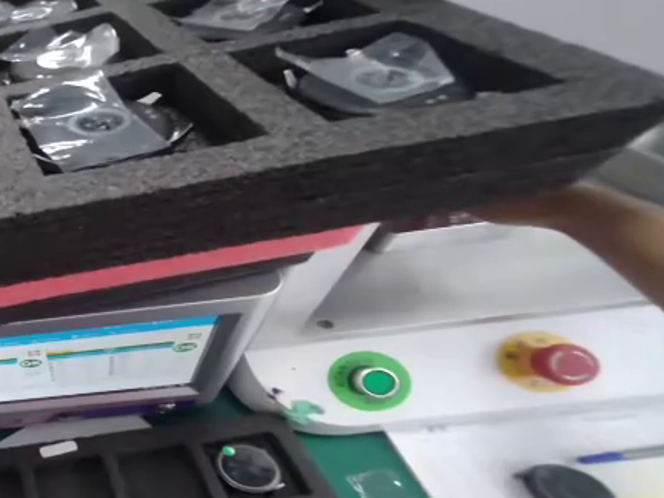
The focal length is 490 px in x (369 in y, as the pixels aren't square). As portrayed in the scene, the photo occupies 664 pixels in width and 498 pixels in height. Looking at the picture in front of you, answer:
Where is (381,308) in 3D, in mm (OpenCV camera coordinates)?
(38, 63, 503)

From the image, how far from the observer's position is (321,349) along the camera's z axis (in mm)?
459

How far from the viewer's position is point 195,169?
0.413ft

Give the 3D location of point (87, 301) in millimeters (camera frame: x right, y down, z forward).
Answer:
(-104, 34, 242)

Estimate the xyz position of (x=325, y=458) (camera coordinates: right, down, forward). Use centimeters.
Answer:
(0.3, 22.3, 46.9)

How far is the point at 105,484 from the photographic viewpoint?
13.71 inches

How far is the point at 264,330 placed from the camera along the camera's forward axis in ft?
1.420

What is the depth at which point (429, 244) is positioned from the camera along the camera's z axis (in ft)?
1.838

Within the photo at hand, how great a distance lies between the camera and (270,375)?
438 millimetres

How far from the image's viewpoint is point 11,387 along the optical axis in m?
0.311

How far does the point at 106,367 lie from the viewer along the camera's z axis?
1.088 ft

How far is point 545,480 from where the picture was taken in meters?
0.514

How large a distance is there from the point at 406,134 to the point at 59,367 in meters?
0.272
